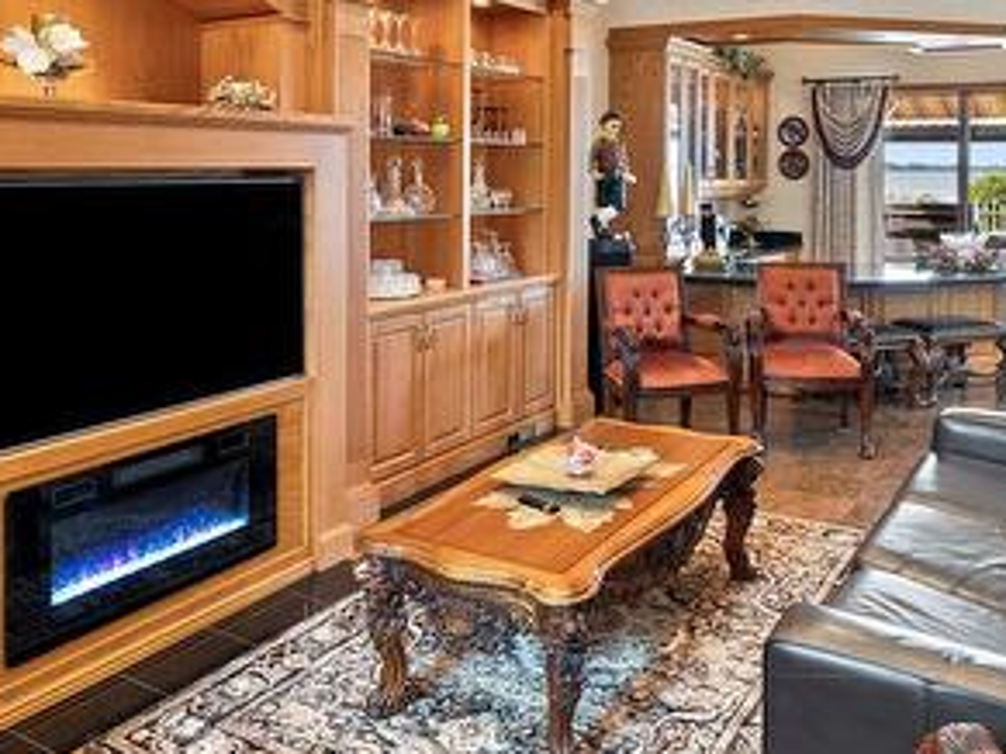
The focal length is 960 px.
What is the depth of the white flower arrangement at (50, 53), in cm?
299.8
